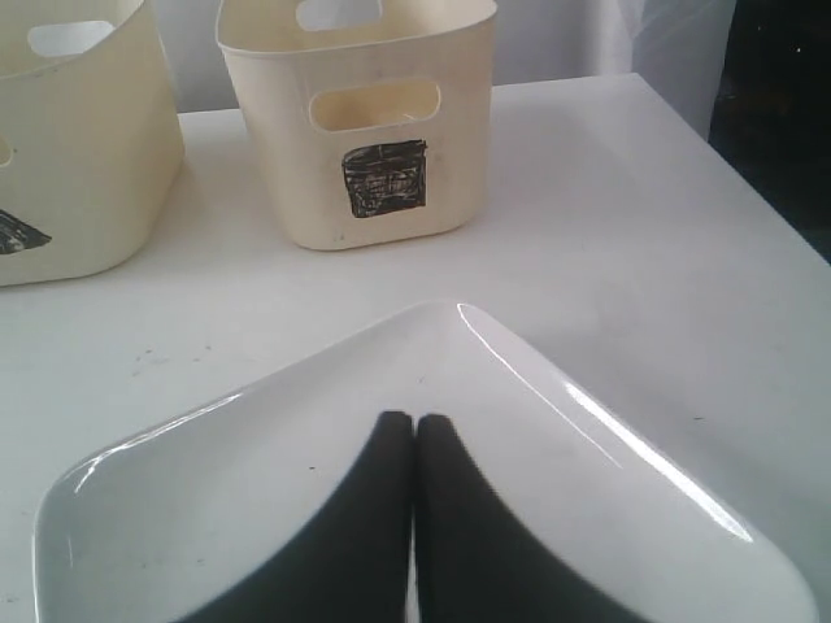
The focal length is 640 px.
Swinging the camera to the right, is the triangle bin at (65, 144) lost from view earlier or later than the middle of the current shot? Earlier
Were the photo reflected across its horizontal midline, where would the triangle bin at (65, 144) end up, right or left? Left
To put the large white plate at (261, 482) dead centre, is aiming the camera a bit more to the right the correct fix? No
